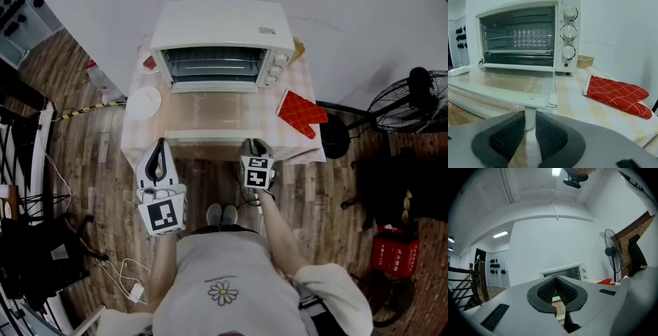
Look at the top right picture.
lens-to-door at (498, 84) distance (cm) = 22.5
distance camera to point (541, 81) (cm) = 27.3
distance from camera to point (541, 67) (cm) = 30.4
